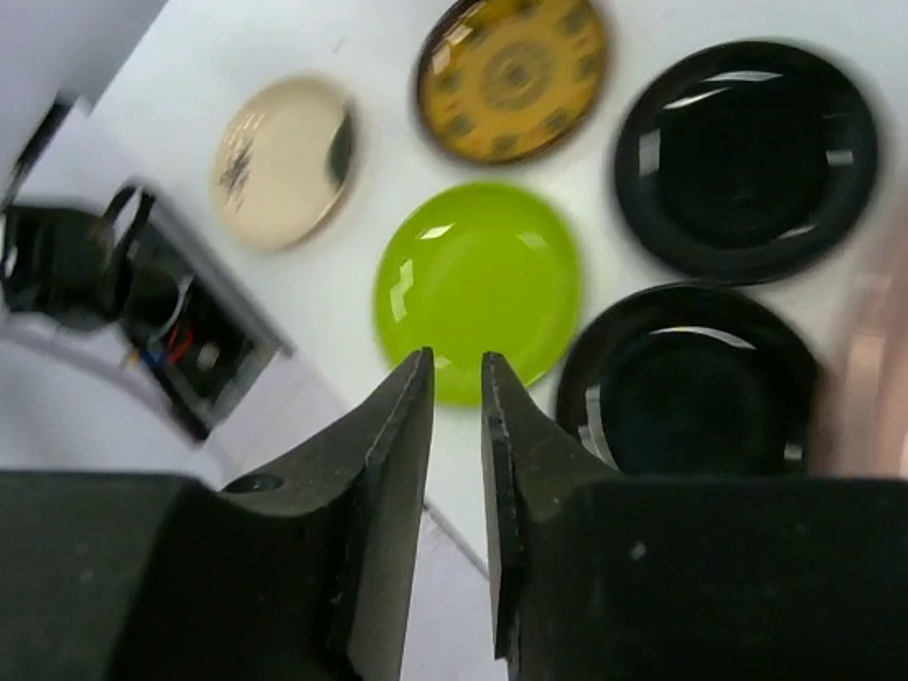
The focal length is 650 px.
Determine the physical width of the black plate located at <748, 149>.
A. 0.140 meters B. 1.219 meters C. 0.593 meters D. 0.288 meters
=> A. 0.140 meters
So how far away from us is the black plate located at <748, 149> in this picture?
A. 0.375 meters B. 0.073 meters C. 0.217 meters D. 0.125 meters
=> A. 0.375 meters
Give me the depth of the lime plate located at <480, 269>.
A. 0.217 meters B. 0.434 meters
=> B. 0.434 meters
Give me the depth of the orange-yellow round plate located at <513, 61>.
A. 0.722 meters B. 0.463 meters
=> B. 0.463 meters
